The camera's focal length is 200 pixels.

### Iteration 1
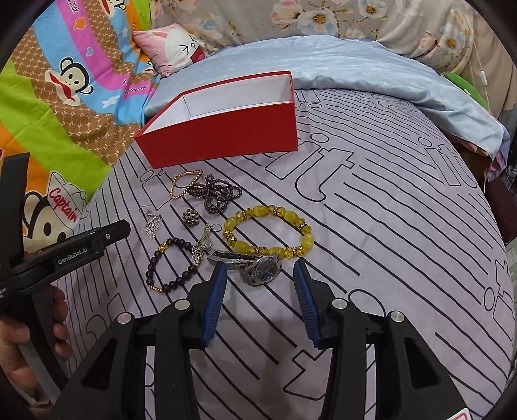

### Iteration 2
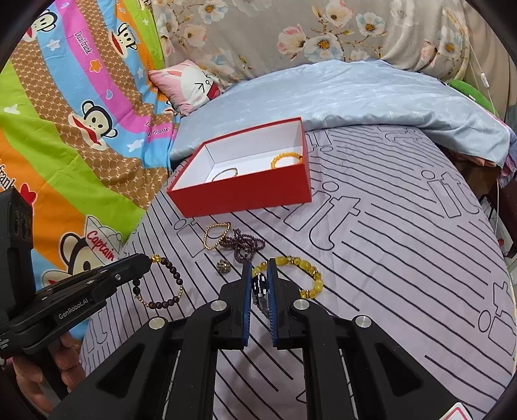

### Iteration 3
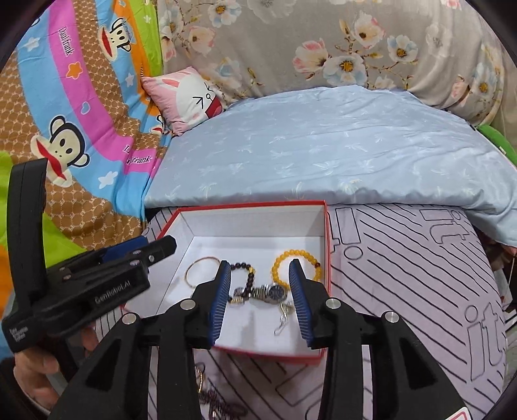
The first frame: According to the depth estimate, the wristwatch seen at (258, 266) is 14.8 centimetres from the camera.
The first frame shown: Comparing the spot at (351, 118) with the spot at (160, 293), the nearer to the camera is the spot at (160, 293).
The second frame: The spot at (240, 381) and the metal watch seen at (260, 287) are 12.1 centimetres apart.
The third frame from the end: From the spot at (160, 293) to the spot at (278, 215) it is 13.8 centimetres.
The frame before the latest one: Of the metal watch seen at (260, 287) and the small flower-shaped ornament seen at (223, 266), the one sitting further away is the small flower-shaped ornament.
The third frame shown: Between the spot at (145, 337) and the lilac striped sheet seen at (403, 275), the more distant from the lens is the lilac striped sheet seen at (403, 275).
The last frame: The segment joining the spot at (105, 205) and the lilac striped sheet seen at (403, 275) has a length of 59.6 centimetres.
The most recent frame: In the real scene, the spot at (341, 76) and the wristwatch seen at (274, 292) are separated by 102.1 centimetres, point to point.
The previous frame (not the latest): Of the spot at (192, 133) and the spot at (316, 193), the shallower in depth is the spot at (316, 193).
